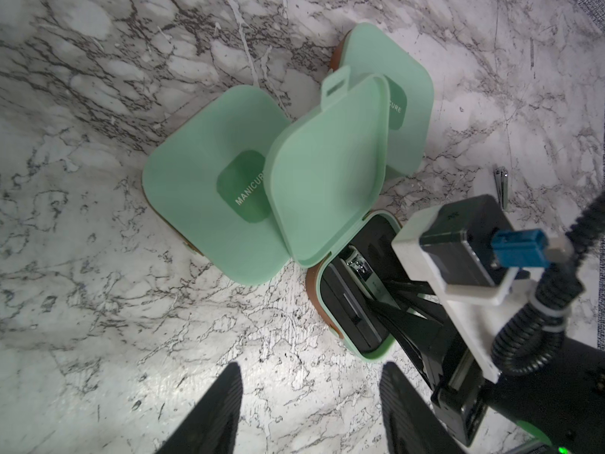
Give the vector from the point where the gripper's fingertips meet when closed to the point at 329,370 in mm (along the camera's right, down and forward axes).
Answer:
(23, 69, 130)

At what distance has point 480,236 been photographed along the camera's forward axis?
0.105 metres

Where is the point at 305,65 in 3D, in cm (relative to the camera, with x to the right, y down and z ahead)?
(0.3, -13.0, 22.1)

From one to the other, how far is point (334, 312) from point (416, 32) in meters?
0.292

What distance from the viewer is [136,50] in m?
0.169

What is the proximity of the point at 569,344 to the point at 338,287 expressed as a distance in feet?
0.448

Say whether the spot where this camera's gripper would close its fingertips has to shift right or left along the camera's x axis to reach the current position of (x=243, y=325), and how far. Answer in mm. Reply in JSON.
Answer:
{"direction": "left", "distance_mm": 46}

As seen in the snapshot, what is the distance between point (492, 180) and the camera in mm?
335

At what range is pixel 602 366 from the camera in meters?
0.113

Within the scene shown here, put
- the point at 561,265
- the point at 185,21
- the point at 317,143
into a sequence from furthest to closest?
the point at 185,21 > the point at 317,143 > the point at 561,265

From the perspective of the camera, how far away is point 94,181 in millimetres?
157

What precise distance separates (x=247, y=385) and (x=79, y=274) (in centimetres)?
13.3

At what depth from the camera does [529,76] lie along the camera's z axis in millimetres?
379

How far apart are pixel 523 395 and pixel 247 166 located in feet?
0.643

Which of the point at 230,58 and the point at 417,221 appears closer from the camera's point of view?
the point at 417,221

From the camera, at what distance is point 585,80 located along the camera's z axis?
1.514 ft

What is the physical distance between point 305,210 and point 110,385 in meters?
0.161

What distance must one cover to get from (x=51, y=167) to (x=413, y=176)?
0.962 feet

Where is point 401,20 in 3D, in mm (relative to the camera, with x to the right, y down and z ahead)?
(105, -205, 271)

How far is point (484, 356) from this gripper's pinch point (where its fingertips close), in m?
0.099

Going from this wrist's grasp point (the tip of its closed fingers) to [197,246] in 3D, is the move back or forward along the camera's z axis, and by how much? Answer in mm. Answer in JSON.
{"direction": "forward", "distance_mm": 62}

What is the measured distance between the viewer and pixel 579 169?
0.447 m

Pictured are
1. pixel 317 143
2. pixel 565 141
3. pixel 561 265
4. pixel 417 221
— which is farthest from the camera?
pixel 565 141

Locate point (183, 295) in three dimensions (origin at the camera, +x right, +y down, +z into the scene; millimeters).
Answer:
(-83, 45, 177)

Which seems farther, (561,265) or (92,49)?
(92,49)

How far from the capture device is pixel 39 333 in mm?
145

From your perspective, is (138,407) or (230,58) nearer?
(138,407)
